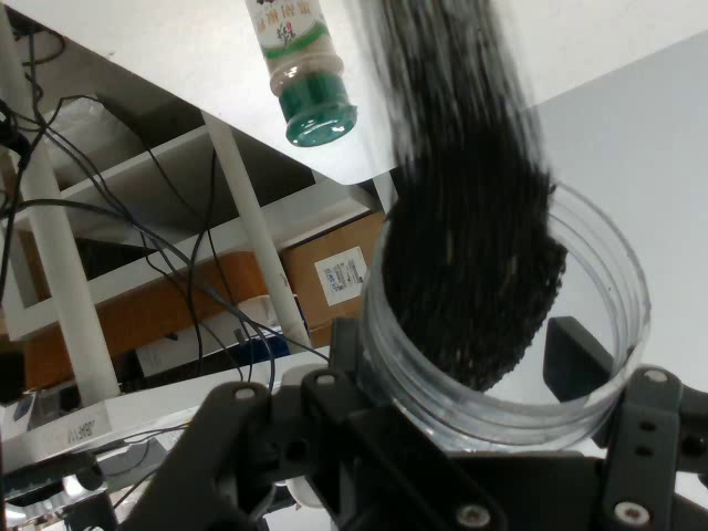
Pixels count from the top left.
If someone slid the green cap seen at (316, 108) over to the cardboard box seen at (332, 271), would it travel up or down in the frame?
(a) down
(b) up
a
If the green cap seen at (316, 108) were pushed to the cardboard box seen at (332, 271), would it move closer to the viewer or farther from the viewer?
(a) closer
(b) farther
b
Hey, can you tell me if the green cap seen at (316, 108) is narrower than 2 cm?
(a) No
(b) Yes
a
